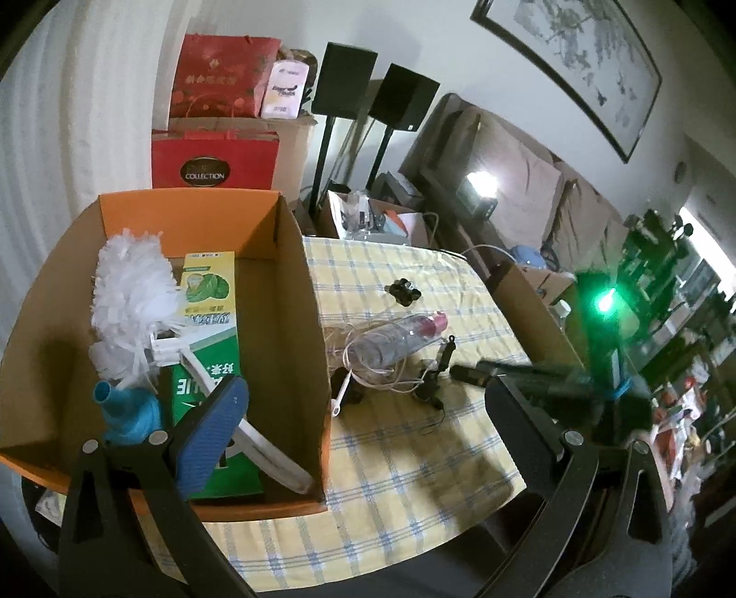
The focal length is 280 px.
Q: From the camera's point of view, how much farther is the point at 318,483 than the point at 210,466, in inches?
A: 2.0 in.
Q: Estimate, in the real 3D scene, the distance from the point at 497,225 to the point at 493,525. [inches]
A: 39.2 in.
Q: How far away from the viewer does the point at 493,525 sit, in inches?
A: 7.5 in.
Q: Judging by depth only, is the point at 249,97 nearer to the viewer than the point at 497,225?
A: Yes.
